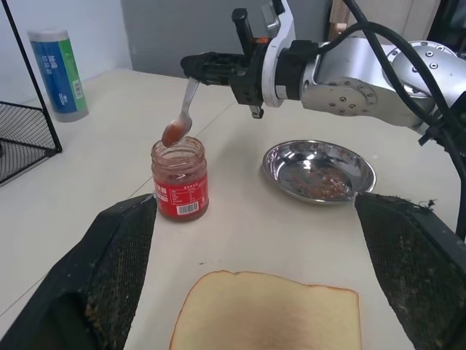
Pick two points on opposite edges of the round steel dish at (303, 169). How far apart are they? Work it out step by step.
Physical size ≈ 13.4 cm
Edges: (263, 162), (375, 182)
Size in pixels = sqrt((375 - 263)^2 + (182 - 162)^2) = 114 px
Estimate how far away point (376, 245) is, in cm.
8.7
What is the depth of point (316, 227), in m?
0.306
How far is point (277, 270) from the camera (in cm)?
26.0
